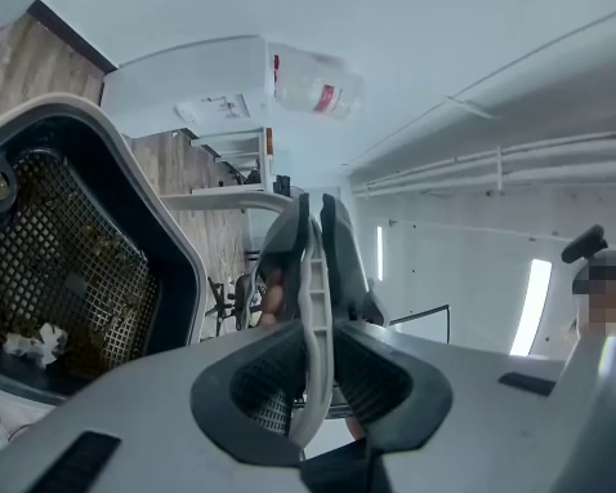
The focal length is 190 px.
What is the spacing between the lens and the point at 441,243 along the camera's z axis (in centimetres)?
315.2

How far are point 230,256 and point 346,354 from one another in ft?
9.28

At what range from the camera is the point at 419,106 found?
1.16 meters

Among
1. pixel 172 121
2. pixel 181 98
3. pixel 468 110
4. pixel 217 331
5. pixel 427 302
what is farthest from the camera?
pixel 427 302

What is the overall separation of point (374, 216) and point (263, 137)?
132.83 inches

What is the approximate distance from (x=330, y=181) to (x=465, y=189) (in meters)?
2.69

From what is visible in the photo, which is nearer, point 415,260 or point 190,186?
point 190,186

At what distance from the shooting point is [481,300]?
2348 mm

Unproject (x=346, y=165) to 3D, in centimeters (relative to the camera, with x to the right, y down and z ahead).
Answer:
(66.3, -139.9, 316.9)

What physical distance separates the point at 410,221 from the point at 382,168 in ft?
4.25

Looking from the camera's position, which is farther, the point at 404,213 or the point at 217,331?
the point at 404,213

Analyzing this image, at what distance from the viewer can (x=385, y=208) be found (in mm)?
4120

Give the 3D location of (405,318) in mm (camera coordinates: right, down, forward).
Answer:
(468, 353, 866)

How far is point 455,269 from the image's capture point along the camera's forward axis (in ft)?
9.39

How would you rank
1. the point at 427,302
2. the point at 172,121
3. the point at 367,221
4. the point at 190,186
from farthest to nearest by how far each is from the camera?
1. the point at 367,221
2. the point at 427,302
3. the point at 190,186
4. the point at 172,121

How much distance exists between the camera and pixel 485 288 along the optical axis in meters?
2.29

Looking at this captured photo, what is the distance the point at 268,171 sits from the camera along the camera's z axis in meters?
1.72

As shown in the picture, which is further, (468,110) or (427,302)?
(427,302)

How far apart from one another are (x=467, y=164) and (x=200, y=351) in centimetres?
226.4

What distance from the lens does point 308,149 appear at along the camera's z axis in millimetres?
2243

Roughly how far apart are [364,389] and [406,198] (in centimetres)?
428.4

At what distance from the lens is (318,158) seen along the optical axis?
8.652 feet

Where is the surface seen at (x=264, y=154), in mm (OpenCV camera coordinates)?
(-391, -822, 1605)
